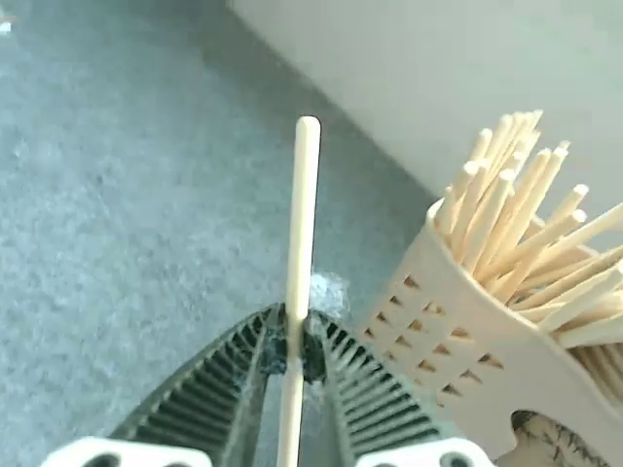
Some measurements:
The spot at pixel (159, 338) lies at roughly 27.7 centimeters from the camera.
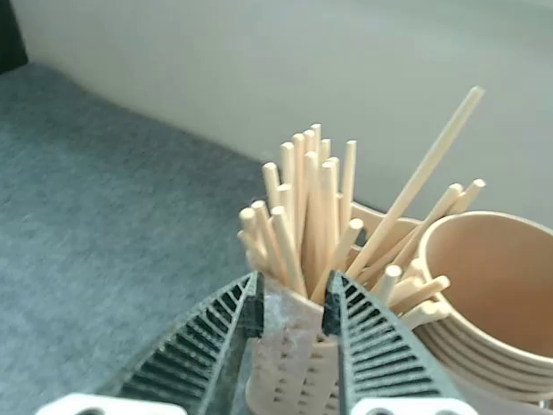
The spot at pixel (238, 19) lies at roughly 41.3 centimeters from the camera.
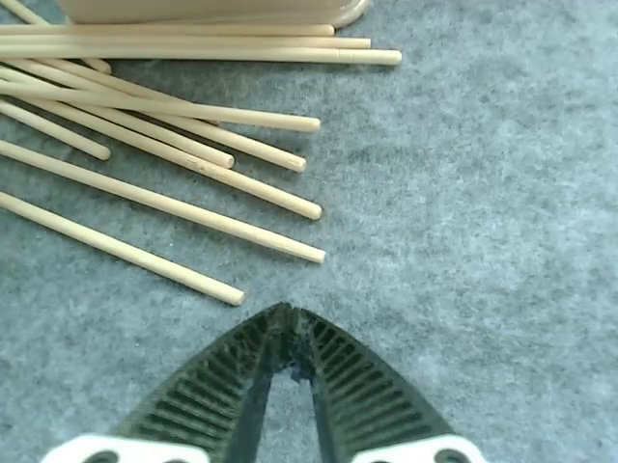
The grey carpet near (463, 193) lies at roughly 15.9 centimeters from the camera.
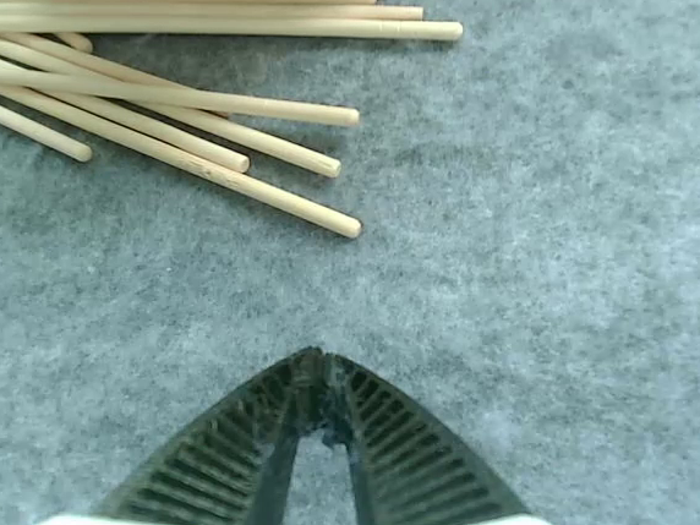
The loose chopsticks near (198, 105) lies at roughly 17.7 centimeters from the camera.
